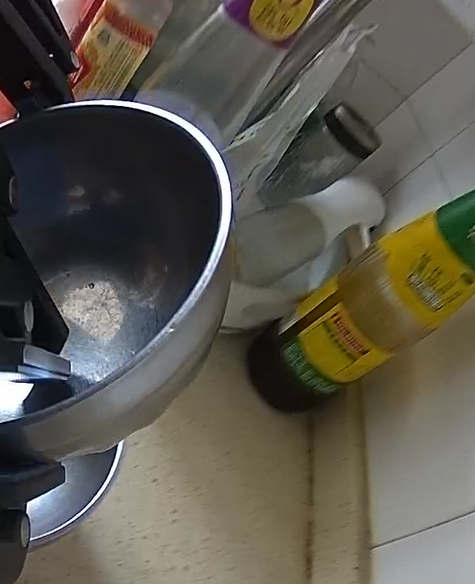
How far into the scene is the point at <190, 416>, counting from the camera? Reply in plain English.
37.1 cm.
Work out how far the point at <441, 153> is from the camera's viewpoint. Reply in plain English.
That's 49.7 cm.
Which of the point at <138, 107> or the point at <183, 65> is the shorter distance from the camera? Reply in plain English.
the point at <138, 107>
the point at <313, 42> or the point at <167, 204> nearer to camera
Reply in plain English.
Going with the point at <167, 204>.
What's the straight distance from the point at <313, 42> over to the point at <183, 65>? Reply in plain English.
~10.6 cm
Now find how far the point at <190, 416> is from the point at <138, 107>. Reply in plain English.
25.6 cm
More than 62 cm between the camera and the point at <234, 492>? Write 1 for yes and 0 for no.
0
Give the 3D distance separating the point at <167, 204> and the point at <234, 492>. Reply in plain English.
~24.9 cm
